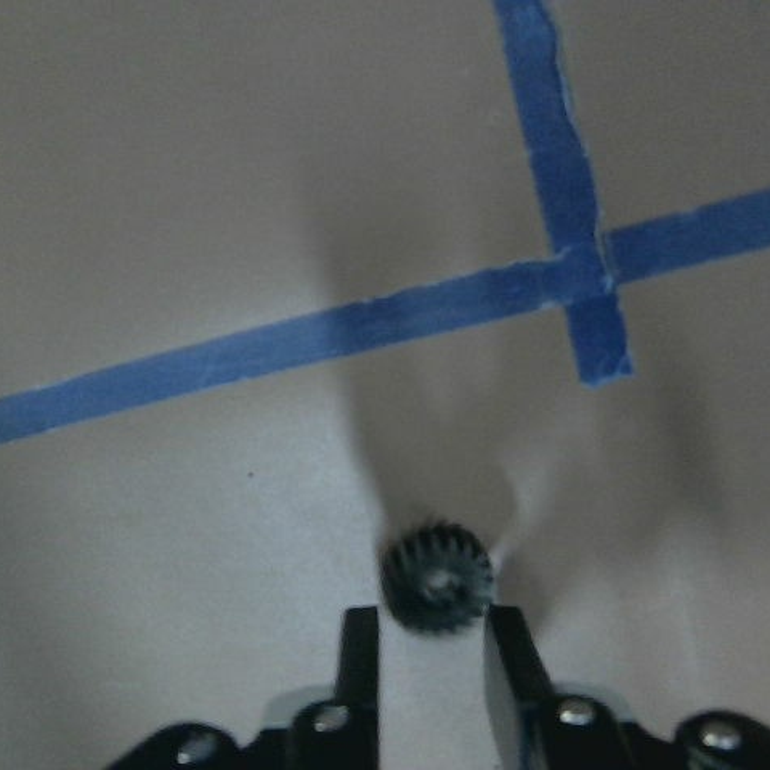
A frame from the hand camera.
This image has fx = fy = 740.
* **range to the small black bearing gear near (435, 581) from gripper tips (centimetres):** 1.9
